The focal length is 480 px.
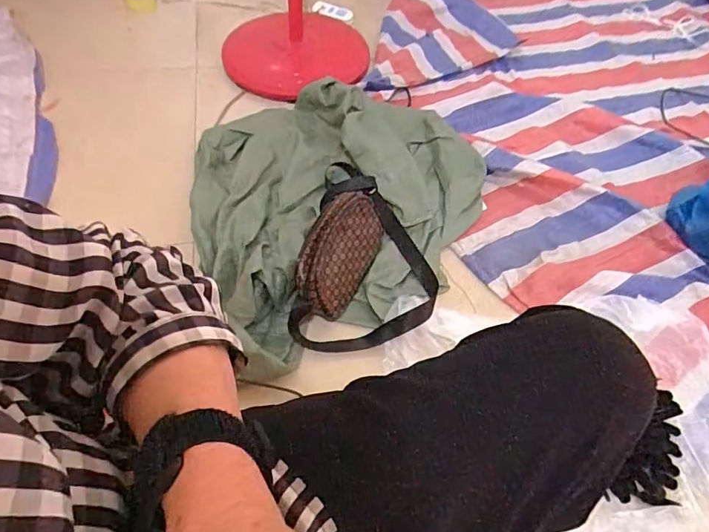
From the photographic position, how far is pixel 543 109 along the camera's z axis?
4.075ft

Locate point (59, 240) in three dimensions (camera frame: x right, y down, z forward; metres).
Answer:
(-0.151, -0.013, 0.246)

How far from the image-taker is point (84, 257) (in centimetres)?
24.8

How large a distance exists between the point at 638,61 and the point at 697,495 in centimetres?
127.9

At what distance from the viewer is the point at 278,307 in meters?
0.86

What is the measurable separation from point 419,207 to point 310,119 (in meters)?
0.37

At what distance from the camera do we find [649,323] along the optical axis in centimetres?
85.5

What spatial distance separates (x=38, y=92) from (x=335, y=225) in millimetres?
1087

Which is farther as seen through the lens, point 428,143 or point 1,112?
point 1,112

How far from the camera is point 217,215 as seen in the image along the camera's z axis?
953 millimetres

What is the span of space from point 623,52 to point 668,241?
0.80 m

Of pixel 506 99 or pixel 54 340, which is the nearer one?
pixel 54 340

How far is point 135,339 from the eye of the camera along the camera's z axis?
0.25m

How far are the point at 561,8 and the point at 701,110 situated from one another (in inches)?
24.97

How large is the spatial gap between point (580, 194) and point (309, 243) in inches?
25.08

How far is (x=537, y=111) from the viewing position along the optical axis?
1.25 meters

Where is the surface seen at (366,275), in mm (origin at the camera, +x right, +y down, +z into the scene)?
(22, 18, 907)

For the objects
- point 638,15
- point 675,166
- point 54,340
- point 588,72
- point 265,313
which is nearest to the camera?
point 54,340

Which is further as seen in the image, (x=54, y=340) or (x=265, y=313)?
(x=265, y=313)

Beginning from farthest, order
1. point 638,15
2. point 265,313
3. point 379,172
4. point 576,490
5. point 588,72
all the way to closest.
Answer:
point 638,15 > point 588,72 > point 379,172 > point 265,313 > point 576,490

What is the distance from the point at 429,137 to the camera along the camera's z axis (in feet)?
3.66

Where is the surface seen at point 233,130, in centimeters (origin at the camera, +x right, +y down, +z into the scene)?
(-29.4, -33.0, 116.8)

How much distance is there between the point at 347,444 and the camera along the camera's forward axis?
363mm
